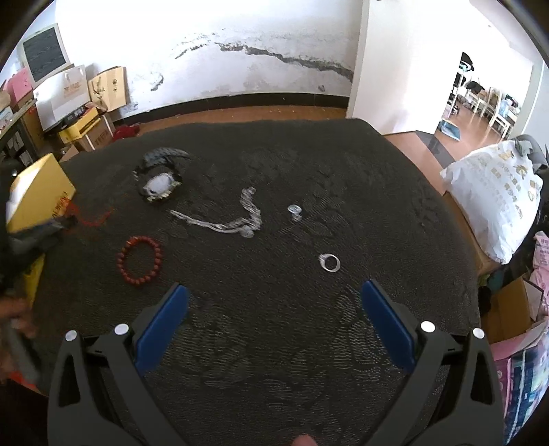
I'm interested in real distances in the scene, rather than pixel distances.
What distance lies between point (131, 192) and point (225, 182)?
16.1cm

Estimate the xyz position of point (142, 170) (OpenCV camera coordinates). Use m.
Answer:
(-0.164, -0.067, 0.216)

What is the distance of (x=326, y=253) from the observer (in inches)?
8.56

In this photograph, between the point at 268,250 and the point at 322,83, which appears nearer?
the point at 268,250

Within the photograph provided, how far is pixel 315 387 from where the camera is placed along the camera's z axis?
140mm

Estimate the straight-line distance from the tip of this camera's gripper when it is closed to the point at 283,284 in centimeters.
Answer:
7.3

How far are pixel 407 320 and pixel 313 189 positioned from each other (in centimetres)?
22.0

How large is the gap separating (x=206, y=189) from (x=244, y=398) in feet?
0.82

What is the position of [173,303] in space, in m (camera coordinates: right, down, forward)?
(-0.050, 0.038, 0.089)

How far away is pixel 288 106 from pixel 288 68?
0.985 feet

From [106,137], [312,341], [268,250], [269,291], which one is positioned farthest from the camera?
[106,137]

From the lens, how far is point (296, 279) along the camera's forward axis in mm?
201

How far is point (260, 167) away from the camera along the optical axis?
0.30 m

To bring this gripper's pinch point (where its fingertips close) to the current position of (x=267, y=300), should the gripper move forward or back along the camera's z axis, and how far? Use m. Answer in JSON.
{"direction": "forward", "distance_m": 0.060}

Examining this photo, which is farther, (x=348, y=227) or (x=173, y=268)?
(x=348, y=227)

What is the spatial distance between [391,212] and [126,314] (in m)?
0.35

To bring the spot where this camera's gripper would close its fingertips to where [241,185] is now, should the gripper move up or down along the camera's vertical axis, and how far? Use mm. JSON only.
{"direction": "up", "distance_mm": 89}

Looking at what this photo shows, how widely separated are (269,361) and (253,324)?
1.47 inches

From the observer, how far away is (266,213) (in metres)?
0.25

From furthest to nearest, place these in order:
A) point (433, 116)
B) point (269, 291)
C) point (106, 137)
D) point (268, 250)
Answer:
point (433, 116)
point (106, 137)
point (268, 250)
point (269, 291)

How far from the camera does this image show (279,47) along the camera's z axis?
1.03m

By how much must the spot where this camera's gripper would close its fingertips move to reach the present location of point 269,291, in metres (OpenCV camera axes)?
(-0.007, 0.027, 0.065)

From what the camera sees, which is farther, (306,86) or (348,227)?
(306,86)

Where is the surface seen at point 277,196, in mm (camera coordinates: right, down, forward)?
(3, -36, 263)

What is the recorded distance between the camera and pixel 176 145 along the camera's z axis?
341 millimetres

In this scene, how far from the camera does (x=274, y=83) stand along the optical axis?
125.0cm

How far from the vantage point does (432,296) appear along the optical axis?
180 mm
